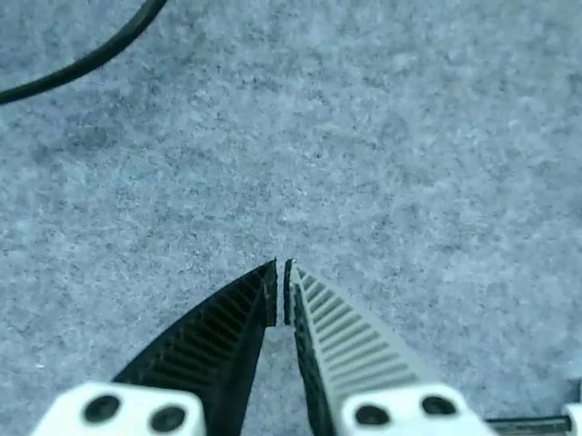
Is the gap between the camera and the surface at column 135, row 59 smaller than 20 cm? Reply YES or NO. YES
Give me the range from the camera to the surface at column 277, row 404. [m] Close to 0.166 m.
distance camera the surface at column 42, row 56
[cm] I'd say 14.6 cm.
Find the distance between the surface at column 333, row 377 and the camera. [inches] Around 3.3 in.
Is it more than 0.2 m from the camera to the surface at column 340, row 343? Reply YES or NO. NO
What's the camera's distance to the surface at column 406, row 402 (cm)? It's 7.5 cm away.
